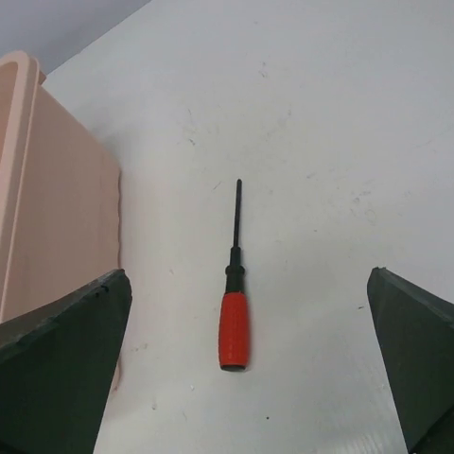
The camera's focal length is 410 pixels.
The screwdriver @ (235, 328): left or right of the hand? Left
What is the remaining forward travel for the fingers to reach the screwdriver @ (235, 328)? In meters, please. 0.054 meters
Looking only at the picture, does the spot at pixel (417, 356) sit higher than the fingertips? No
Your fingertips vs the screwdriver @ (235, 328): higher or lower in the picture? Higher
